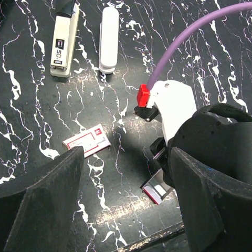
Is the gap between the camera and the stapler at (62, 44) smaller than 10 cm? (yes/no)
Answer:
no
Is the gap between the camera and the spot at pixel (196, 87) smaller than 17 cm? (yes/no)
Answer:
no
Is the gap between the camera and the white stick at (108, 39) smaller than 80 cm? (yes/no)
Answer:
yes
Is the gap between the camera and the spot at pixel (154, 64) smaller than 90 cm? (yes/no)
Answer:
yes
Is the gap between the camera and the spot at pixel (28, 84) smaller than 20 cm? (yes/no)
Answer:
no
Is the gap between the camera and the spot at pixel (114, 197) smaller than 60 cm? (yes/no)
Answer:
yes
